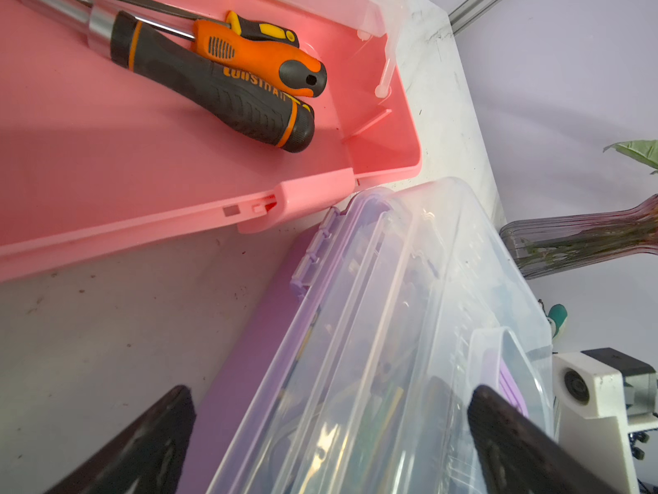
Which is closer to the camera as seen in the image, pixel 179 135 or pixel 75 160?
pixel 75 160

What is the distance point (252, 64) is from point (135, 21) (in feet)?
0.216

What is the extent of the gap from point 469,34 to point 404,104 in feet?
1.746

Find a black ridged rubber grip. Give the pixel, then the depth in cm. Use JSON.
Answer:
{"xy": [245, 96], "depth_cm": 16.9}

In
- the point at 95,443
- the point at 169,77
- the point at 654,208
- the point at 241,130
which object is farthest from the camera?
the point at 654,208

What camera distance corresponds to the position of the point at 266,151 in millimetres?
209

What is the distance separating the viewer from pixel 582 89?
491 mm

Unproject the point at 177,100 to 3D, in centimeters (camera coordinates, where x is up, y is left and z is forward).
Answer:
(8.5, 9.3, 17.3)

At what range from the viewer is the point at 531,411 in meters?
0.172

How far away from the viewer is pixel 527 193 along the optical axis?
0.593 meters

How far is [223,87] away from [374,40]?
13.7 centimetres

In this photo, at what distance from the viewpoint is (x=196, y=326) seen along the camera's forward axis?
6.32 inches

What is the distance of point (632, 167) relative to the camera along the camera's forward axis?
47.4 centimetres

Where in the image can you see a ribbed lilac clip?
[313, 260]

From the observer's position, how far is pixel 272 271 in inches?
7.73

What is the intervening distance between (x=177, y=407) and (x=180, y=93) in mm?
157

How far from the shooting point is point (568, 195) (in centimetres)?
54.6

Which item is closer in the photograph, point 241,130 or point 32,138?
point 32,138

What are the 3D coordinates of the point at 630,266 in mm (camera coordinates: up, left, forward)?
(-35, -569, 507)
